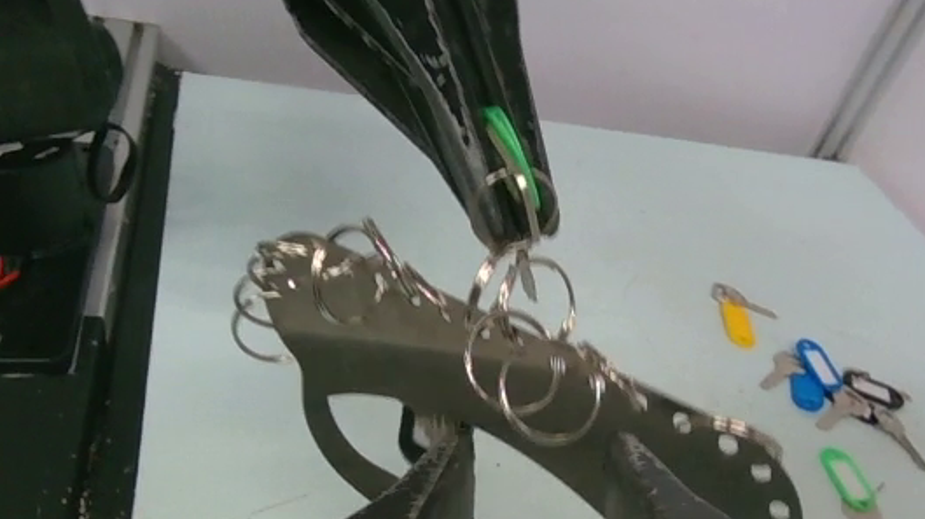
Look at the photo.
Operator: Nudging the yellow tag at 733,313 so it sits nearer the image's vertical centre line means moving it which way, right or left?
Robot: left
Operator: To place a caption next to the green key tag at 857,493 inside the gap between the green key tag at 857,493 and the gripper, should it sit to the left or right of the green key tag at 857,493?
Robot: left
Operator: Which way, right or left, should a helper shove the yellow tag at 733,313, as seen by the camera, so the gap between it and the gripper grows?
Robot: right
